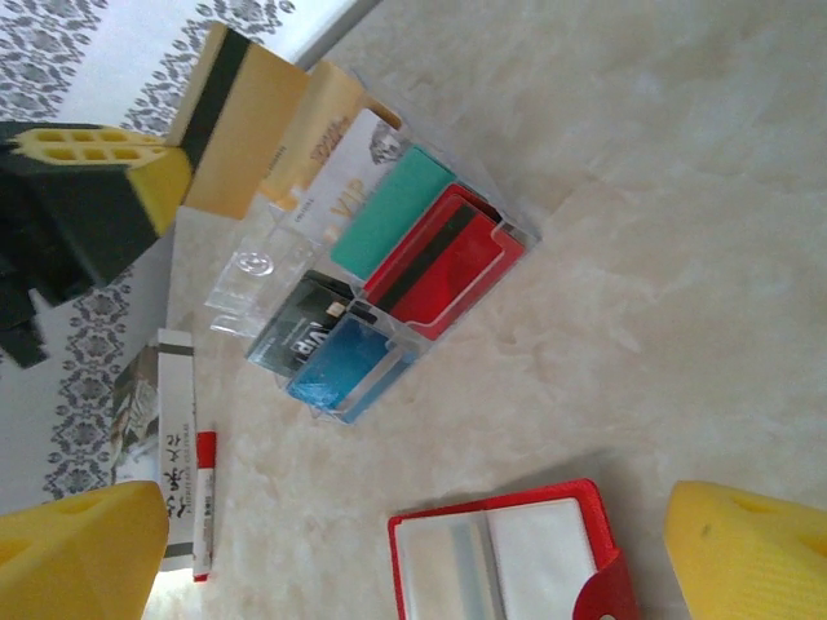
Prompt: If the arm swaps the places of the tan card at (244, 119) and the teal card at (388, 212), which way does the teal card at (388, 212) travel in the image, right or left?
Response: left

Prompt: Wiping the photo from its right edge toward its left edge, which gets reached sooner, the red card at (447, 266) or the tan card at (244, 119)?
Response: the red card

